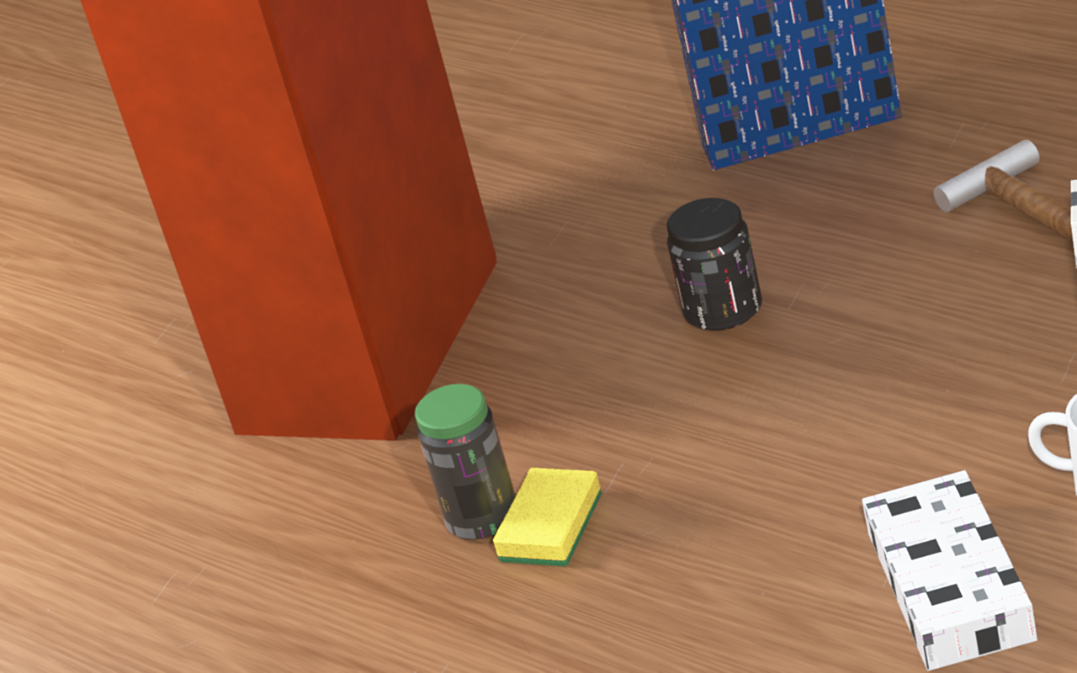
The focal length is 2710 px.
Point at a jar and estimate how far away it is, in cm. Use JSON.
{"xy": [464, 460], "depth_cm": 233.4}
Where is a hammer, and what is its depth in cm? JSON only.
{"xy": [1006, 188], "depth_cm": 261.6}
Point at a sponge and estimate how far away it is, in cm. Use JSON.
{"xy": [548, 516], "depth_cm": 235.4}
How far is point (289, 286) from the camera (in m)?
2.457
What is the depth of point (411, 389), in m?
2.557
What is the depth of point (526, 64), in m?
3.058
